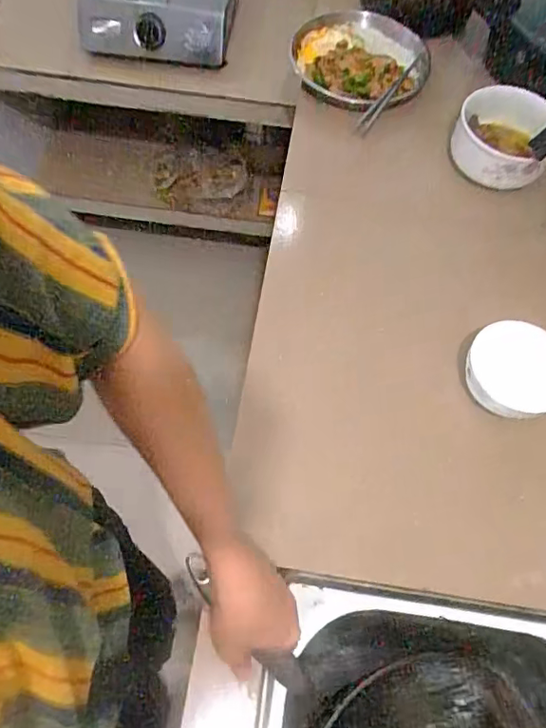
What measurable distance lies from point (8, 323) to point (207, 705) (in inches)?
17.73

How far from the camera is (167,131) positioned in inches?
51.12

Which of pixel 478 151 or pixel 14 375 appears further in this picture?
pixel 478 151

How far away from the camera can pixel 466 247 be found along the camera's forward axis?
85.0cm

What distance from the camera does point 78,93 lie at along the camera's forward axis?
3.793 ft

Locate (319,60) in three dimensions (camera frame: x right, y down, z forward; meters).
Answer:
(0.070, -0.458, 0.817)

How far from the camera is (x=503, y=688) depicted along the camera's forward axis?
1.829 ft

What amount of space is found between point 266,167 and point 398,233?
19.62 inches

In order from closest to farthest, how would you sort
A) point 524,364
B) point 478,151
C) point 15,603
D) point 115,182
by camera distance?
point 15,603
point 524,364
point 478,151
point 115,182

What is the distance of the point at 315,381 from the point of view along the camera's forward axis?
38.25 inches

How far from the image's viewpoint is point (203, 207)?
4.496 ft

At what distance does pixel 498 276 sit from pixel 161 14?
0.853 metres

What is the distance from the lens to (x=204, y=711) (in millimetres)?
522

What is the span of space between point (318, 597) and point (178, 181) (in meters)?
1.192

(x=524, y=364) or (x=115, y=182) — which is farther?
(x=115, y=182)

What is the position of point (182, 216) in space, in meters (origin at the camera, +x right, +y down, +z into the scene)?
(-0.238, -0.389, 1.423)

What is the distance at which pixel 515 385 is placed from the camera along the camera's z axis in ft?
1.945

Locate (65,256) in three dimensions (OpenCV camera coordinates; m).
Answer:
(-0.103, -0.053, 0.267)

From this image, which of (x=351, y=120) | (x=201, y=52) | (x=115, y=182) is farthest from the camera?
(x=115, y=182)

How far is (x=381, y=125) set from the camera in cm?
82.2

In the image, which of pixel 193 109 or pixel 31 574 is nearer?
pixel 31 574

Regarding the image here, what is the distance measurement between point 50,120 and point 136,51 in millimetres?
354

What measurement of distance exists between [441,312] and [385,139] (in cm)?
28.4
